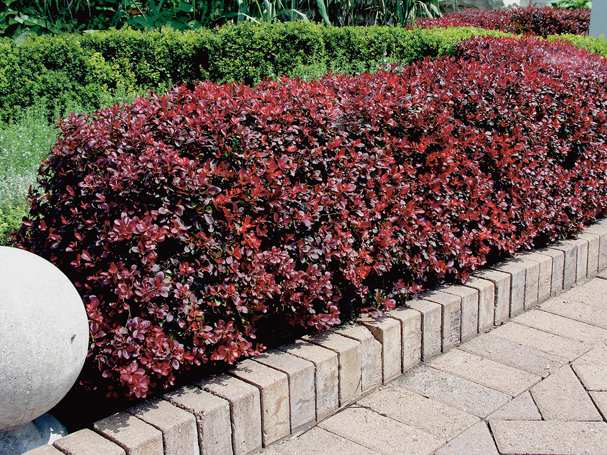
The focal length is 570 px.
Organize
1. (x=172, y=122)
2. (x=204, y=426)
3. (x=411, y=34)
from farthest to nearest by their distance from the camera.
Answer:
(x=411, y=34) > (x=172, y=122) > (x=204, y=426)

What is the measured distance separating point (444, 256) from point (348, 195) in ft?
2.73

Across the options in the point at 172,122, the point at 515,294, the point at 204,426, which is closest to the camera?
the point at 204,426

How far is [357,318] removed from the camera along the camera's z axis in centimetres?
304

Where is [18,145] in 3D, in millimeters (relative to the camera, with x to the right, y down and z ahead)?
(-2282, -659, 4582)

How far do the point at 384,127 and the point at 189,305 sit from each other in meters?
1.62

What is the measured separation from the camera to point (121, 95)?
5.75 metres

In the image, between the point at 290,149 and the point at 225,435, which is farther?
the point at 290,149

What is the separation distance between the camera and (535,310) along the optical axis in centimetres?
388

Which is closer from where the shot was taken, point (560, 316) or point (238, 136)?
point (238, 136)

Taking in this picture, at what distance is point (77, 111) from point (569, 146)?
14.6 ft

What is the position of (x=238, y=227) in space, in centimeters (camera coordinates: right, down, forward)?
(-29, 0, 255)

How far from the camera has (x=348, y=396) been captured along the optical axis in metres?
2.75

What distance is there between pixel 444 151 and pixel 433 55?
4.67 metres

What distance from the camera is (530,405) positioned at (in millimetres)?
2766

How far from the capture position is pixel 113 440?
202cm

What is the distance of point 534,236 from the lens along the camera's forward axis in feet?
13.4

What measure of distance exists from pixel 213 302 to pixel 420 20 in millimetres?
9966

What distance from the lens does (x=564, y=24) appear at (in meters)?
13.1

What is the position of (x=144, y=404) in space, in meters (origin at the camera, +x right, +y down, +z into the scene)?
(-0.63, 0.70, 2.26)

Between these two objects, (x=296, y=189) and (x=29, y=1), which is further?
(x=29, y=1)

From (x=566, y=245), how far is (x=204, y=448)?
321cm

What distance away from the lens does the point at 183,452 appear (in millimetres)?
2127
